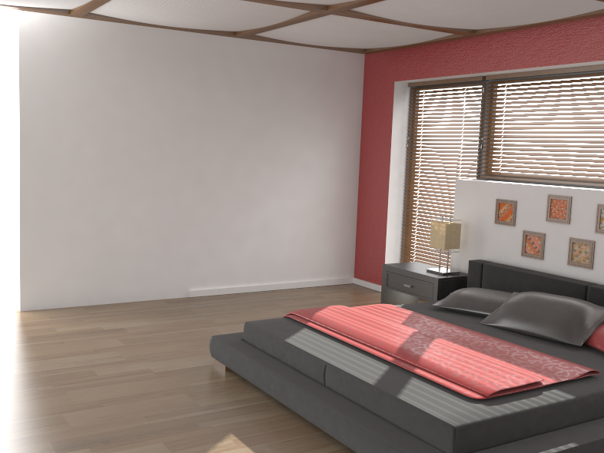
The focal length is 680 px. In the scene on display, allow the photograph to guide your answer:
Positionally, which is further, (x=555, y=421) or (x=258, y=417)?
(x=258, y=417)

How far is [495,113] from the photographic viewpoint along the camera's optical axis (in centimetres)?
586

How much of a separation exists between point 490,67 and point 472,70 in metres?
0.20

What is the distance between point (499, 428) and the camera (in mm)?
2927

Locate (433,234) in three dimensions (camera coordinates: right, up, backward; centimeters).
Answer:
(109, -7, -573)

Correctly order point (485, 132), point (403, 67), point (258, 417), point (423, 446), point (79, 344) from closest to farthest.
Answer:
point (423, 446), point (258, 417), point (79, 344), point (485, 132), point (403, 67)

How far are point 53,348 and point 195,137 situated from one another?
2.40 meters

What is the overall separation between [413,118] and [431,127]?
258 millimetres

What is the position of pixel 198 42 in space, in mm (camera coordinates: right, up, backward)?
(-930, 1655, -6086)

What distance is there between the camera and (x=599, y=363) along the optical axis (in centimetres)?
376

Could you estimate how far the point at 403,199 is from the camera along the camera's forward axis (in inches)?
273

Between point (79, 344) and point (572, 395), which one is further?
point (79, 344)

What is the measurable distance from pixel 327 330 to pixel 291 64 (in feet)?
11.0

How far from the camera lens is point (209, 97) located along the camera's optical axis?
6206 mm

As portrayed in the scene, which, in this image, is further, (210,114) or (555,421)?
(210,114)

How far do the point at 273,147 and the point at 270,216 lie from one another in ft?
2.22

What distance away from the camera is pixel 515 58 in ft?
17.9

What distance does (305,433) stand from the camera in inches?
134

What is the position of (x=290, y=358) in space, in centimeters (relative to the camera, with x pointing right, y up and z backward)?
(-6, -75, -385)

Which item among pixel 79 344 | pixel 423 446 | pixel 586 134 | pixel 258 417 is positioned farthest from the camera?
pixel 586 134

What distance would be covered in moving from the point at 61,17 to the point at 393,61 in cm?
311

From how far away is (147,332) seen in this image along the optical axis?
16.6 feet

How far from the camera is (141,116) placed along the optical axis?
589 cm
